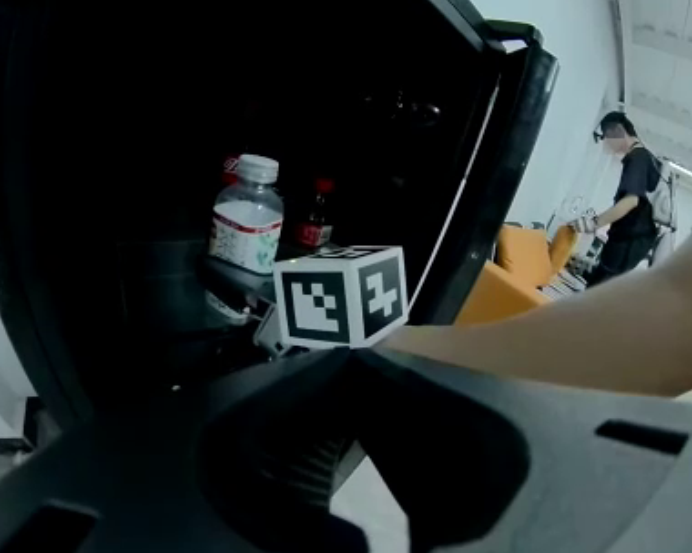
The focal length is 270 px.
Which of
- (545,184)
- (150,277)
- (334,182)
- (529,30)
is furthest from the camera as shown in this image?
(545,184)

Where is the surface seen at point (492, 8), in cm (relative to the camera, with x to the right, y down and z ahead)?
(47.9, -83.7, 55.0)

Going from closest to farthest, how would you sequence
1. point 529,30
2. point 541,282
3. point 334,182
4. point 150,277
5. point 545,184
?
point 529,30
point 334,182
point 150,277
point 541,282
point 545,184

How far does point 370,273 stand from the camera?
0.186 meters

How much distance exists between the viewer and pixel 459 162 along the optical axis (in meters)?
0.251

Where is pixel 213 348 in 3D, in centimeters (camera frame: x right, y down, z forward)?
(-26.4, 15.1, 53.4)

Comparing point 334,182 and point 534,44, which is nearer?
point 534,44

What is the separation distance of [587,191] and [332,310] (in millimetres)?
3788

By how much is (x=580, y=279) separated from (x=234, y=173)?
2.559m

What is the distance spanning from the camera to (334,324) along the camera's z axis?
0.187 m

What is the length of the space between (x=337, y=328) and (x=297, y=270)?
4.8 cm

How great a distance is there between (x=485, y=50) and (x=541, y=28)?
4.057ft

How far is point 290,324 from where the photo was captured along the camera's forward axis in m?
0.204

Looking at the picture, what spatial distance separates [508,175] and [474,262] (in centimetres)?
10.1

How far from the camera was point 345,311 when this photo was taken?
18.1cm

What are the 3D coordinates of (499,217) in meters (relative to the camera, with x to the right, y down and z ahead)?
(0.164, -0.058, 0.264)

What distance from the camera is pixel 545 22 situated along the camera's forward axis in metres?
0.717

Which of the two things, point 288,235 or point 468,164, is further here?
point 288,235

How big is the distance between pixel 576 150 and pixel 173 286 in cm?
293.6

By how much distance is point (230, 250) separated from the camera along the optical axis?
0.251 meters

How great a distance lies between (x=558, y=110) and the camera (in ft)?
3.945

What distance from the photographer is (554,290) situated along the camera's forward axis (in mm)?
1576
